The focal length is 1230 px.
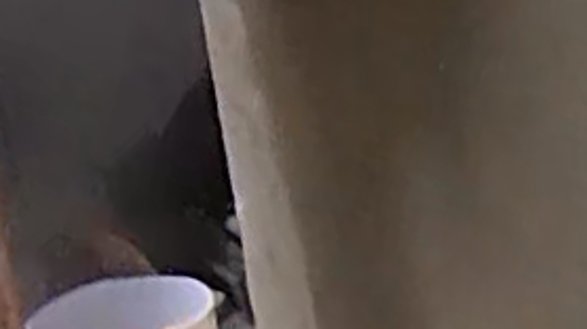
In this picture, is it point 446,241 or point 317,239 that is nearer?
point 446,241

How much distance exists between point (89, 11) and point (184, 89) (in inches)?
5.37

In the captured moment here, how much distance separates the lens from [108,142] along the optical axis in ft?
4.624

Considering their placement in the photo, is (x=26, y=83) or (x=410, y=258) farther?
(x=26, y=83)

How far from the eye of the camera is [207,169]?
1.367 metres

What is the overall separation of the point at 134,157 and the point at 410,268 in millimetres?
1027

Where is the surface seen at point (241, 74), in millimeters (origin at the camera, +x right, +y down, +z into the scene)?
(-19, -33, 459)

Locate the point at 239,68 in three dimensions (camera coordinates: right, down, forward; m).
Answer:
(-0.020, -0.036, 0.459)

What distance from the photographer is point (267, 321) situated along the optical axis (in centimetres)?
49.1

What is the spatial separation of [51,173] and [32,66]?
0.123m

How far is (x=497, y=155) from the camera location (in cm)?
35.4

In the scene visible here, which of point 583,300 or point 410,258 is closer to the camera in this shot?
point 583,300

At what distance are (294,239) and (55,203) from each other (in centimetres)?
98.7

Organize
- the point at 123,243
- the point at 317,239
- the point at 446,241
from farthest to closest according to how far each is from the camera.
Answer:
the point at 123,243 > the point at 317,239 > the point at 446,241

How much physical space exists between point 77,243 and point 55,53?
215 mm

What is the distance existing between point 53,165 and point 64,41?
0.462ft

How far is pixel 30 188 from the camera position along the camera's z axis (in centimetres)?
141.0

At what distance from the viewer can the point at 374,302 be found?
0.418 m

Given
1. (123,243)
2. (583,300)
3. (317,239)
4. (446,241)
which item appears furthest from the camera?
(123,243)

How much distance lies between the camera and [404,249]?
1.306 feet

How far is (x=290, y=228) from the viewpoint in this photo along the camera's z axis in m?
0.459

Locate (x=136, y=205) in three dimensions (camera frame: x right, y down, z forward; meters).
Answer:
(-0.176, 0.046, 1.395)

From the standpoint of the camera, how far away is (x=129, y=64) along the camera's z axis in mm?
1396
